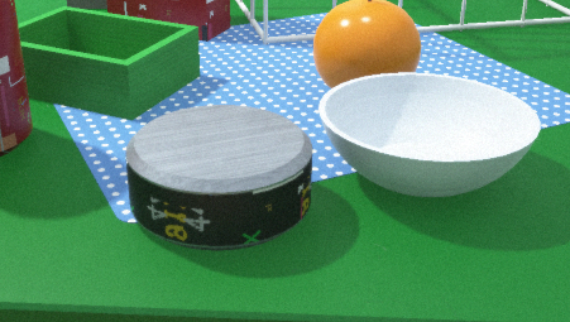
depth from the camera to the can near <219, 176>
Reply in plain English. In camera coordinates, the can near <219, 176> has a depth of 31.1 cm.
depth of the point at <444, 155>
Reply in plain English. In camera coordinates, the point at <444, 155> has a depth of 39.9 cm.
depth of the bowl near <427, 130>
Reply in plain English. In camera coordinates, the bowl near <427, 130> has a depth of 41.6 cm.
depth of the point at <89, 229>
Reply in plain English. In camera coordinates, the point at <89, 229> has a depth of 33.9 cm.
